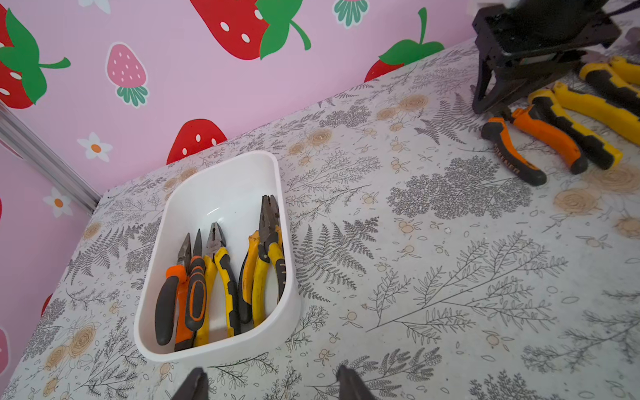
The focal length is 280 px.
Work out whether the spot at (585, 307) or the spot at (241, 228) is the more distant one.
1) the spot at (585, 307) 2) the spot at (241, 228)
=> 2
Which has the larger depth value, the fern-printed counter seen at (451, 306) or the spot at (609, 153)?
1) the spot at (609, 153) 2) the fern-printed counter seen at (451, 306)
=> 1
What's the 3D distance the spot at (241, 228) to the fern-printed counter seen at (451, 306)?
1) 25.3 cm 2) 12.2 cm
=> 1
